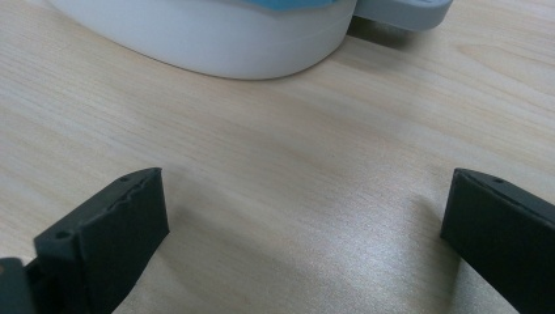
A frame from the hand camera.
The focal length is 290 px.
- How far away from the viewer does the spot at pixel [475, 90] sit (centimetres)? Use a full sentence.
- The estimated depth of the spot at pixel [475, 90] from the camera is 12.7 centimeters.
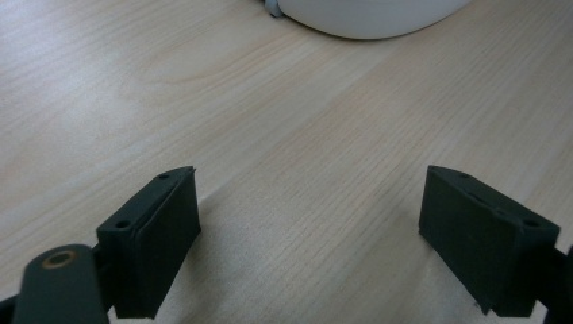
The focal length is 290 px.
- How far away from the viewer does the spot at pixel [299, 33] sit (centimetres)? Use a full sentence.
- The estimated depth of the spot at pixel [299, 33] from the camera is 15.7 centimeters.
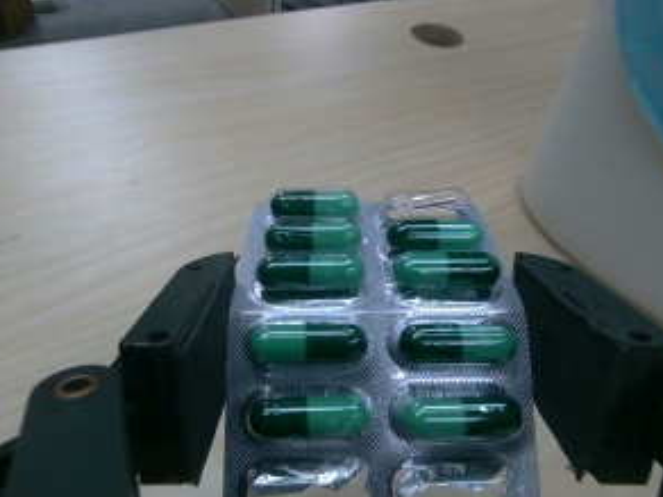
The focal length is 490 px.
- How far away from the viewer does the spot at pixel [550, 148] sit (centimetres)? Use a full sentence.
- The estimated depth of the spot at pixel [550, 148] from the camera is 26.6 centimeters.
